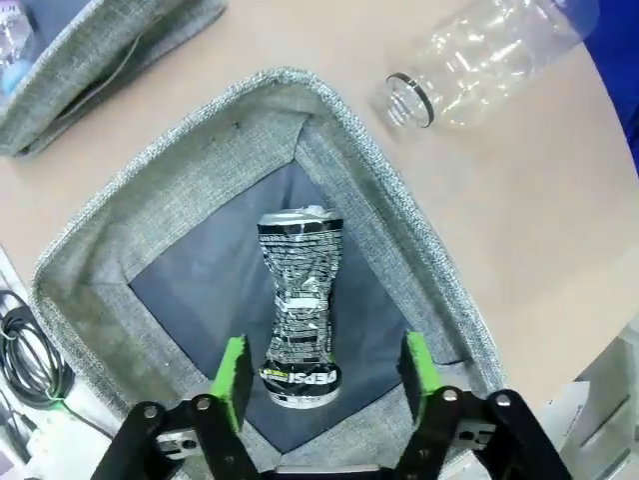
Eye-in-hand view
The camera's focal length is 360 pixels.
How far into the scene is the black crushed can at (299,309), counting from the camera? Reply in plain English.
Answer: The camera sees the black crushed can at (299,309) at a depth of 22.0 centimeters.
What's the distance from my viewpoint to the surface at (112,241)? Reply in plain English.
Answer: From the viewpoint of this photo, the surface at (112,241) is 23.3 centimeters away.
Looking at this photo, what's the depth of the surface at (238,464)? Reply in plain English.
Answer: From where the picture was taken, the surface at (238,464) is about 7.8 centimeters away.
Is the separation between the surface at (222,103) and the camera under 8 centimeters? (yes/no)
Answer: No
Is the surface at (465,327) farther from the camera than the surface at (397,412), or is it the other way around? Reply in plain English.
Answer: Out of the surface at (465,327) and the surface at (397,412), the one further from the camera is the surface at (397,412).
